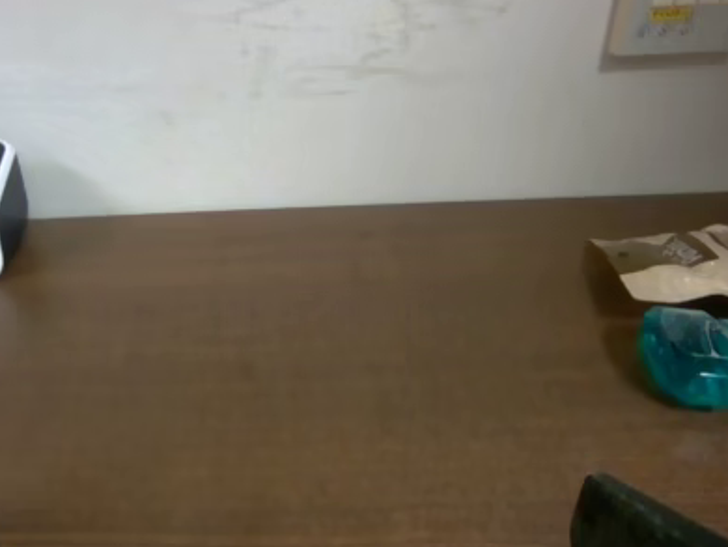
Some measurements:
The left/right gap between the gripper fingers and the bottle measures 25 cm to the right.
Projected onto the approach axis, the distance from the fingertips to the bottle comes to 22 cm.
